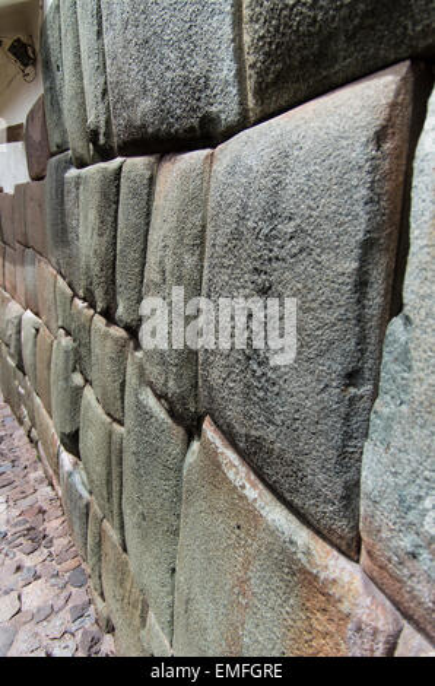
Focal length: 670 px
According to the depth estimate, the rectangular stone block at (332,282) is 1.47 m from the camera.
